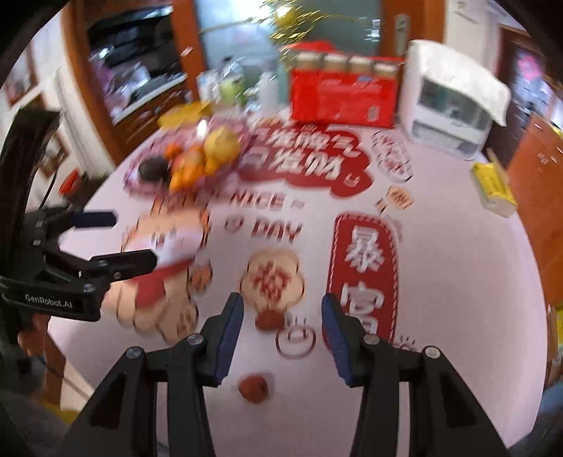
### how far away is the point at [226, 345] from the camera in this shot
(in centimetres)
8

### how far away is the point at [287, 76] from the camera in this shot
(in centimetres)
56

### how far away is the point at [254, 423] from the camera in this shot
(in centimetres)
17

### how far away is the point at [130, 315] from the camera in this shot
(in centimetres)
24

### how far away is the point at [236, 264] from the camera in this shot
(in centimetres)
28

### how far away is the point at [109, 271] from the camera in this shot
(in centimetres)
10

